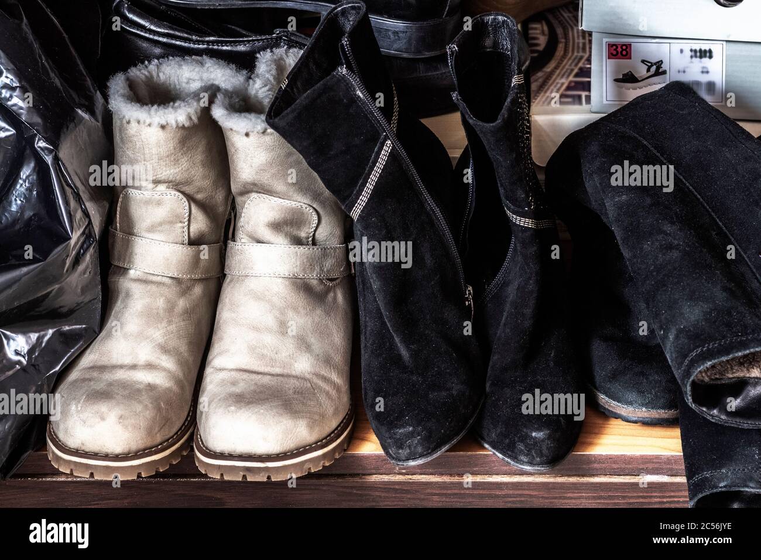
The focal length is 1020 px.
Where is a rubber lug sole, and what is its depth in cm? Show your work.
Pixel: (278, 461)
Edge pixels: (201, 470), (347, 446)
Size in the image = sqrt((347 - 201)^2 + (470 - 446)^2) = 148 px
Physical size: about 10.3 cm
Distance from the camera = focal length * physical size / size in the image = 1020 * 10.3 / 148 = 71.0 cm
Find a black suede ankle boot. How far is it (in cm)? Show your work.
Pixel: (513, 258)
Edge pixels: (482, 17), (540, 467)
Size in the image = sqrt((540 - 482)^2 + (467 - 17)^2) = 454 px
Physical size: about 32.2 cm
Distance from the camera = focal length * physical size / size in the image = 1020 * 32.2 / 454 = 72.3 cm
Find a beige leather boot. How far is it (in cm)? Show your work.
Pixel: (276, 308)
Edge pixels: (276, 52), (276, 478)
Size in the image = 478 - 52 = 426 px
Physical size: about 31.4 cm
Distance from the camera = focal length * physical size / size in the image = 1020 * 31.4 / 426 = 75.2 cm
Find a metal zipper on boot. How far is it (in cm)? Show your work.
Pixel: (414, 172)
Edge pixels: (343, 42), (473, 311)
Size in the image = sqrt((473 - 343)^2 + (311 - 42)^2) = 299 px
Physical size: about 19.7 cm
Distance from the camera = focal length * physical size / size in the image = 1020 * 19.7 / 299 = 67.2 cm
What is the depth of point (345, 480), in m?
0.768
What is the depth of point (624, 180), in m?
0.715
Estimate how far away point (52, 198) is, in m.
0.734
